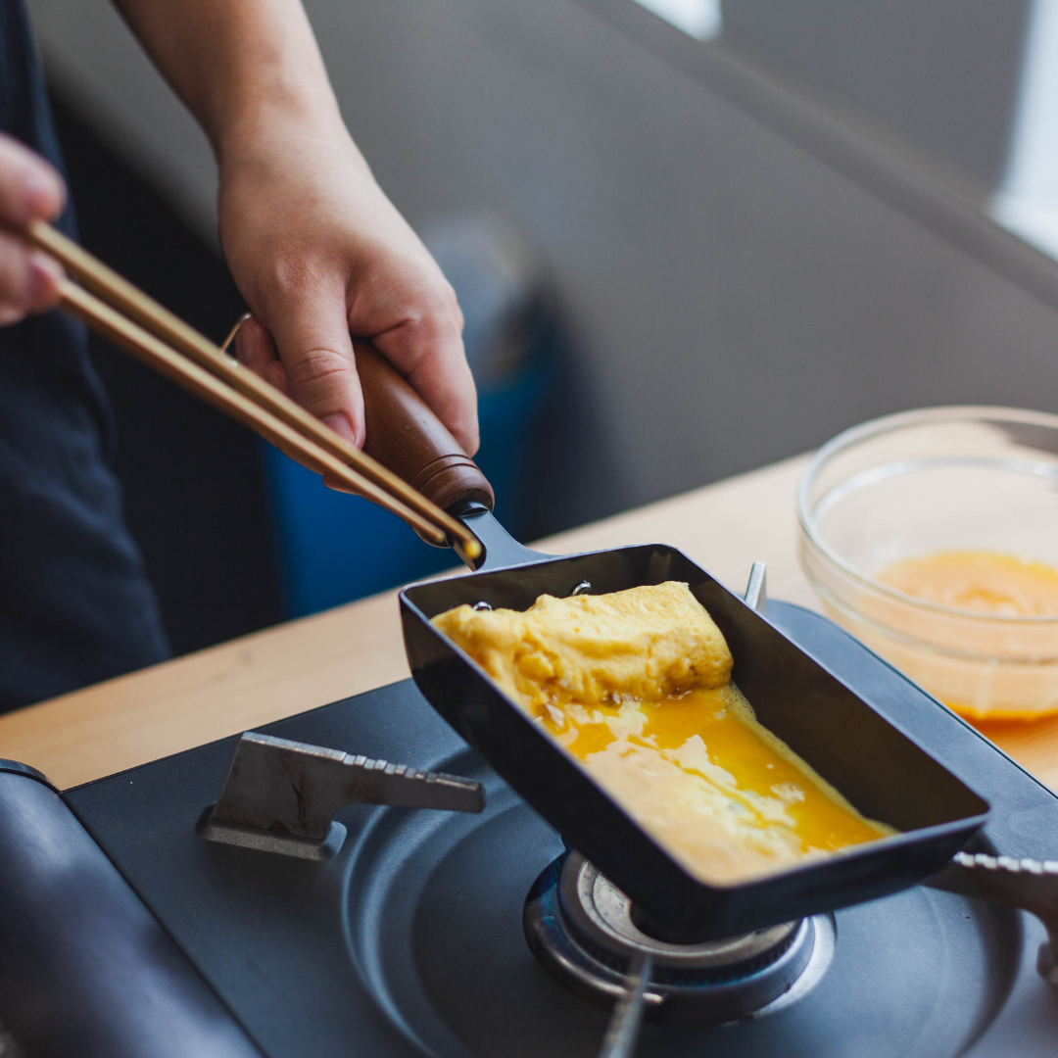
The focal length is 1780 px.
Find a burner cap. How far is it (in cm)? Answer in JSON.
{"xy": [679, 973], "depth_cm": 55.0}
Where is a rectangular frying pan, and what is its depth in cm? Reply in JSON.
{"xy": [755, 671], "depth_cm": 60.7}
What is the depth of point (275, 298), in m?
0.722
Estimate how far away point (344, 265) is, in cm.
73.1
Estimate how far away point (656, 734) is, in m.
0.588
